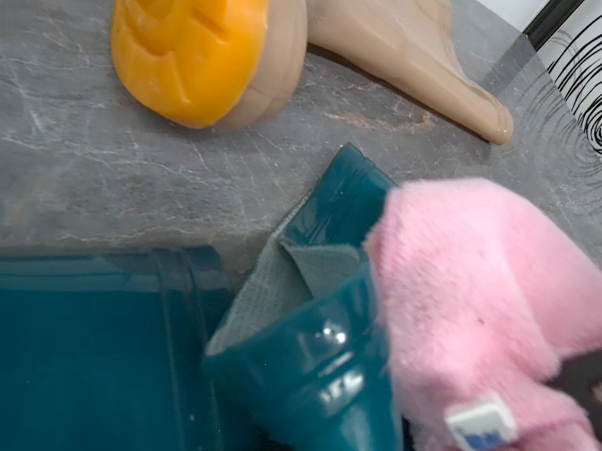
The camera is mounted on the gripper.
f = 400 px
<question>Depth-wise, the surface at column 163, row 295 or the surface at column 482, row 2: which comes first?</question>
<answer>The surface at column 163, row 295.</answer>
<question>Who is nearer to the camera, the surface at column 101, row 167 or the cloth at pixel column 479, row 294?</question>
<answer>The cloth at pixel column 479, row 294.</answer>
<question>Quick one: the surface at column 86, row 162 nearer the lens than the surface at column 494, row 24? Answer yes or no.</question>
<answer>Yes.</answer>
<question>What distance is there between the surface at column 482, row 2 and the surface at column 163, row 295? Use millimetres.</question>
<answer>659 millimeters.</answer>
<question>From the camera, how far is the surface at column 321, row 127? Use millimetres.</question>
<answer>229 millimeters.</answer>
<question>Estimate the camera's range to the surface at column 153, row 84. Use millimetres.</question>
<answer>148 millimeters.</answer>
